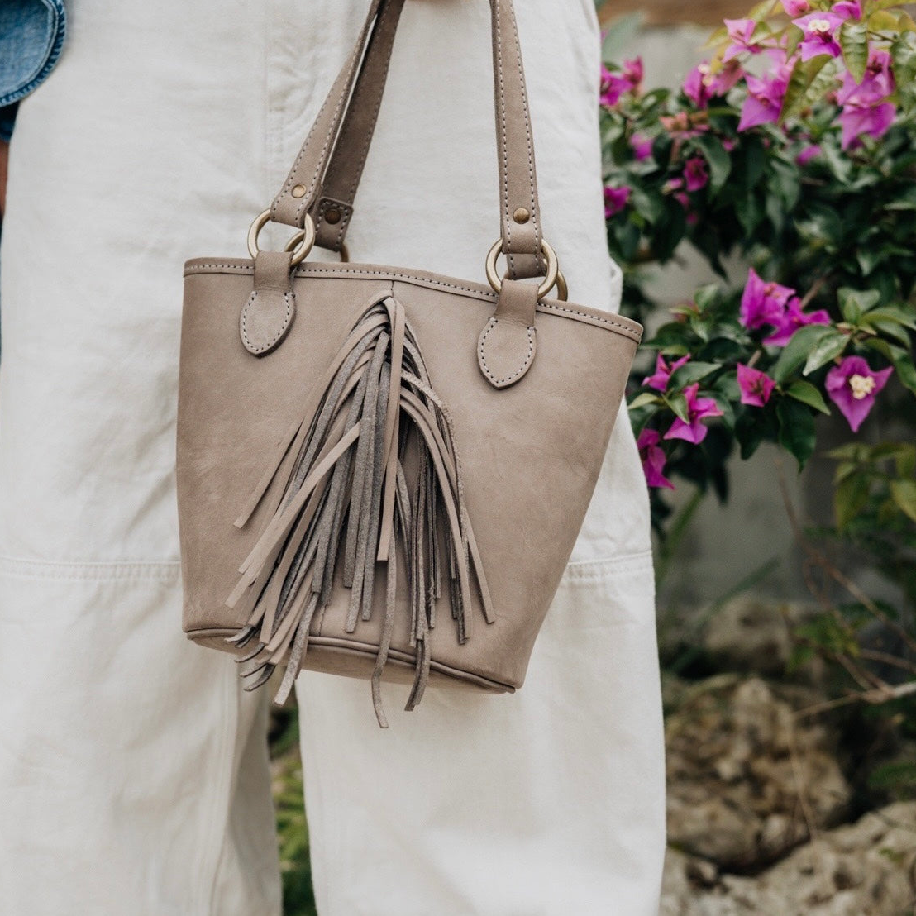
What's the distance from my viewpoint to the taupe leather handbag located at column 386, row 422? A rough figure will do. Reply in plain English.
Looks like 101 centimeters.

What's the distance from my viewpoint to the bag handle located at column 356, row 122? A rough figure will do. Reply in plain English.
Looks like 111 centimeters.

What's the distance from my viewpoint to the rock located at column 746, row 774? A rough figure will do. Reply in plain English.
Looks like 169 centimeters.

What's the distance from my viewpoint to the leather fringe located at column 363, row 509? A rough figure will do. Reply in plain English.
Looks like 101 centimeters.

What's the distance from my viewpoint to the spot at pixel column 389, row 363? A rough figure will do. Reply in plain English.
Looks like 103 centimeters.

